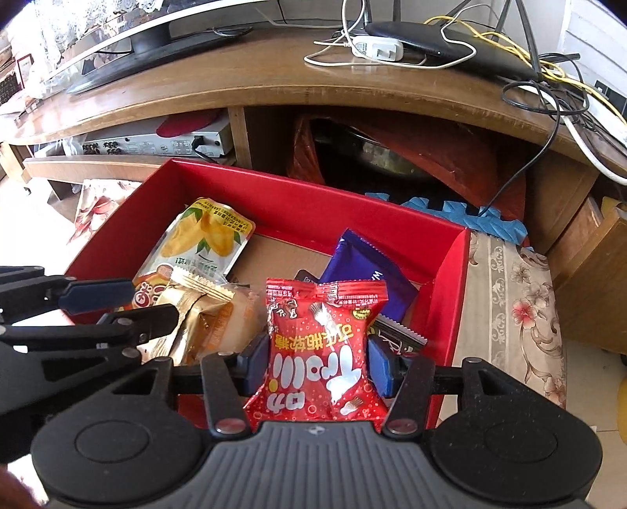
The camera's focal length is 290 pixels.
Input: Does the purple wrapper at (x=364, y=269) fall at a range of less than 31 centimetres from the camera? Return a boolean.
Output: true
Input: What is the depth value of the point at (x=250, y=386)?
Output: 9.5 centimetres
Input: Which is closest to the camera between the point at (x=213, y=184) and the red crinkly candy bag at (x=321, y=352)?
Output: the red crinkly candy bag at (x=321, y=352)
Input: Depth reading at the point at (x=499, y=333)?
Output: 20.6 centimetres
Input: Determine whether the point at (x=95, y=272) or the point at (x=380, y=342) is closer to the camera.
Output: the point at (x=380, y=342)
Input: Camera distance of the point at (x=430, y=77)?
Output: 21.8 centimetres
